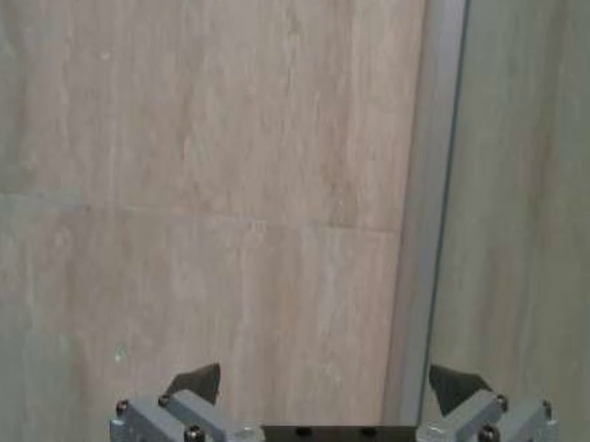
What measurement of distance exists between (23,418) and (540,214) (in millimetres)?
601

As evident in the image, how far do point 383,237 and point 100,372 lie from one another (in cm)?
32.0

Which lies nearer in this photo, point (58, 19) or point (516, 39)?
point (58, 19)

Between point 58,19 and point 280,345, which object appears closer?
point 58,19

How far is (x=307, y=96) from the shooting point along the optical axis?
46.2 centimetres

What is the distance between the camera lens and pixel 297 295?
1.582 ft

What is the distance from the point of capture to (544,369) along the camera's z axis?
546 millimetres

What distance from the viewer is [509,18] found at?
489mm

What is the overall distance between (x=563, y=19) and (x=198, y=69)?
0.417m

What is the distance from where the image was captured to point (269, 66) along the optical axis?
45.3 cm

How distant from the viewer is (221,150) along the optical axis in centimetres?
45.3

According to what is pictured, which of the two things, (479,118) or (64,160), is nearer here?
(64,160)

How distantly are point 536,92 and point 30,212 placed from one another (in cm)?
55.4

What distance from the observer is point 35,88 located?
42.0cm

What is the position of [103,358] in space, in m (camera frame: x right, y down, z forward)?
(-0.197, 0.107, 0.455)

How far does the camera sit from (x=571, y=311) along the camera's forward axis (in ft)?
1.794

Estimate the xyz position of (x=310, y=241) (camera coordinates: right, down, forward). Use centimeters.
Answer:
(1.7, 1.7, 47.8)

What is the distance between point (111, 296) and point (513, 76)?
0.475m

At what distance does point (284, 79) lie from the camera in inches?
17.97

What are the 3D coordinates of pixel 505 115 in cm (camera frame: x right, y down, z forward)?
(24.2, -9.1, 50.1)

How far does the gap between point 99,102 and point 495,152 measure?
428mm
